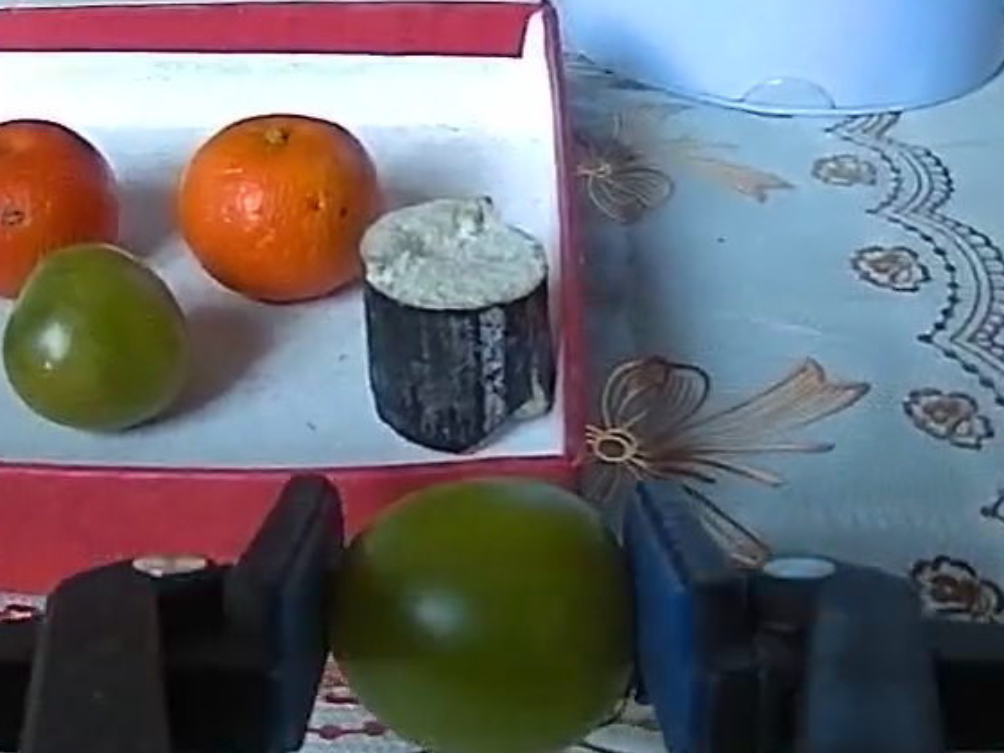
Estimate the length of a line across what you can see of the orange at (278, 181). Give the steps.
Physical size ≈ 3.9 cm
Endpoints: (278, 113), (278, 302)
Apparent size = 302 - 113 = 189 px
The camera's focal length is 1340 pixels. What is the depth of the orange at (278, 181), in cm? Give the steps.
Distance from the camera = focal length * physical size / apparent size = 1340 * 3.9 / 189 = 27.7 cm
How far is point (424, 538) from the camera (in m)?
0.124
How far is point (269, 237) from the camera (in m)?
0.265
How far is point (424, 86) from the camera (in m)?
0.354
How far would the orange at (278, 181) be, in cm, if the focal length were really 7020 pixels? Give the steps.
Distance from the camera = focal length * physical size / apparent size = 7020 * 3.9 / 189 = 144.9 cm
